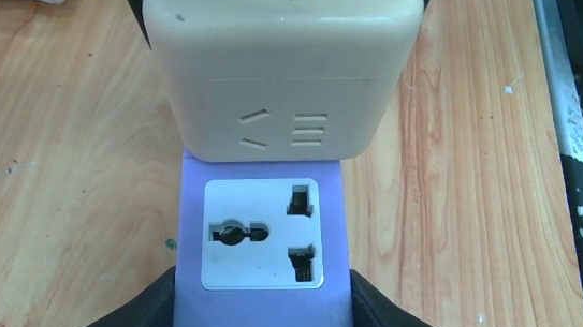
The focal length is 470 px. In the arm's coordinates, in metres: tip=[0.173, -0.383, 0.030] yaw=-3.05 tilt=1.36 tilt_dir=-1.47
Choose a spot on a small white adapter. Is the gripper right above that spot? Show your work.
Small white adapter: at (281, 31)
Going straight down, the gripper lands at: (266, 275)
Offset right in the image ≈ 0.003 m
Offset up in the image ≈ 0.019 m
Image right, in the arm's axes = (cos(yaw), sin(yaw)) = (cos(-3.05), sin(-3.05)) = (-0.996, -0.091)
Image up, in the arm's axes = (-sin(yaw), cos(yaw)) = (0.091, -0.996)
Move = offset right × image right + offset up × image up = 0.003 × (-0.996, -0.091) + 0.019 × (0.091, -0.996) = (-0.001, -0.019) m
Goal = tip + move = (0.173, -0.383) + (-0.001, -0.019) = (0.172, -0.402) m
Distance to move = √((-0.001)² + (-0.019)²) = 0.019 m
Lined up (within 0.02 m)? 0.019 < 0.02, so yes
